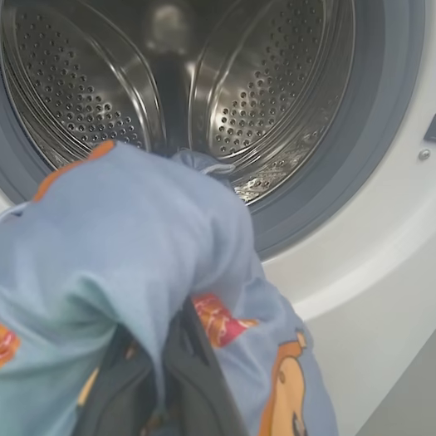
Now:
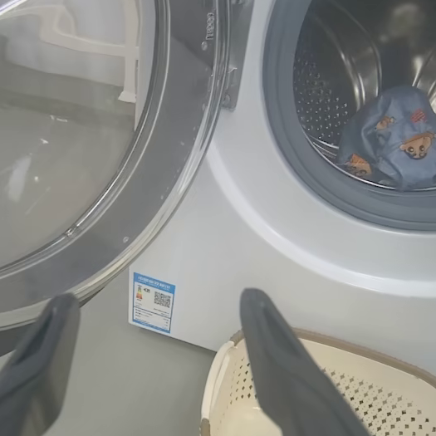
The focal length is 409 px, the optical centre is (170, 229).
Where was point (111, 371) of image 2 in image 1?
out of view
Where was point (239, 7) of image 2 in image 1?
out of view
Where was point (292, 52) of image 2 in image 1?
out of view
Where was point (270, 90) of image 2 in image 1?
out of view
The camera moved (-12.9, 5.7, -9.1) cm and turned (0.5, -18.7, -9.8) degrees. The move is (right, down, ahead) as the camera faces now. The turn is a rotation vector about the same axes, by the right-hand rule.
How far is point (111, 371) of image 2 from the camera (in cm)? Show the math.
Same point in image 1: out of view, so can't triangulate
Depth ~ 60.4 cm
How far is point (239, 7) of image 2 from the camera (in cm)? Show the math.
Same point in image 1: out of view, so can't triangulate
Depth ~ 36.9 cm
